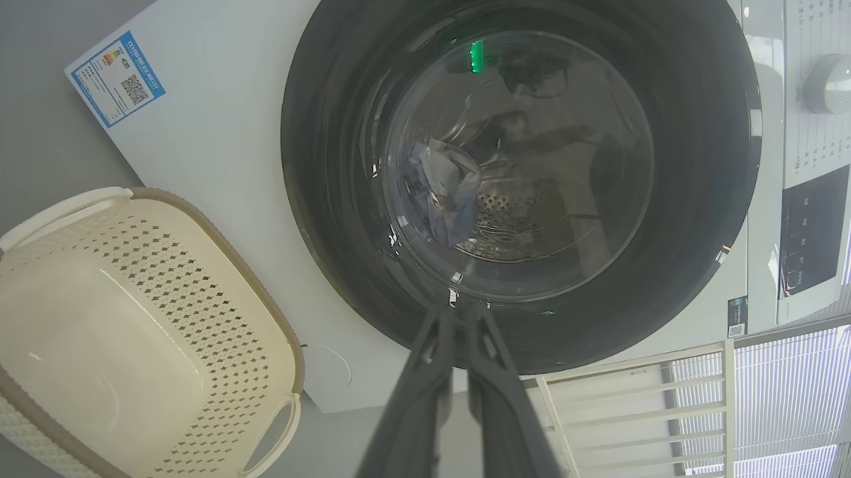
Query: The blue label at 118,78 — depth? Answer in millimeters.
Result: The estimated depth of the blue label at 118,78 from the camera is 368 mm.
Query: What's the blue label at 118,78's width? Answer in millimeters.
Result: The estimated width of the blue label at 118,78 is 67 mm.
